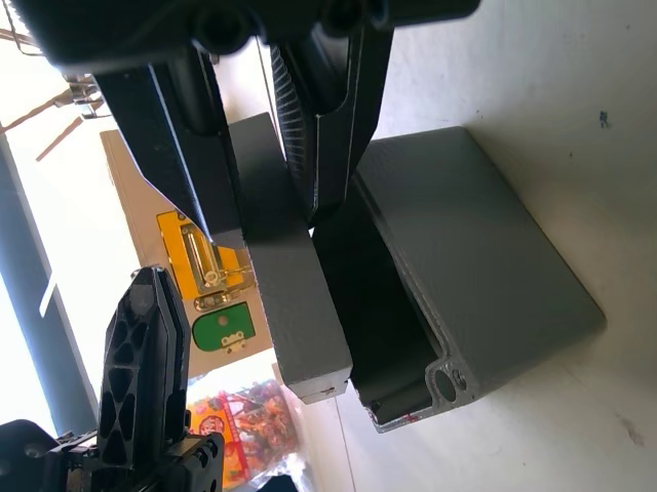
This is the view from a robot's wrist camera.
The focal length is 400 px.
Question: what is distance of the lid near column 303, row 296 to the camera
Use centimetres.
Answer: 8.4

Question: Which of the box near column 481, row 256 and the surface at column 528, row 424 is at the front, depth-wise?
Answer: box near column 481, row 256

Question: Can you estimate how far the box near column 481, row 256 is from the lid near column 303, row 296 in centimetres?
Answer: 4.6

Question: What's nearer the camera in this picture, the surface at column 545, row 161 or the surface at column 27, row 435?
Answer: surface at column 545, row 161

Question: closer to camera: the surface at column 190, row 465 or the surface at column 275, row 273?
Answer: surface at column 275, row 273

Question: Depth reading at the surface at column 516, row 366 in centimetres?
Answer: 8.7

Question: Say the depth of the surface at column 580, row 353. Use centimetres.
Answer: 10.5

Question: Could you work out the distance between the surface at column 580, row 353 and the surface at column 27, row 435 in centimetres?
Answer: 20.4

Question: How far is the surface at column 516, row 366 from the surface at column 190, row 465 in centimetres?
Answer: 11.7

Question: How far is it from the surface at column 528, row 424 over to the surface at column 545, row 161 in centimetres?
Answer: 8.9

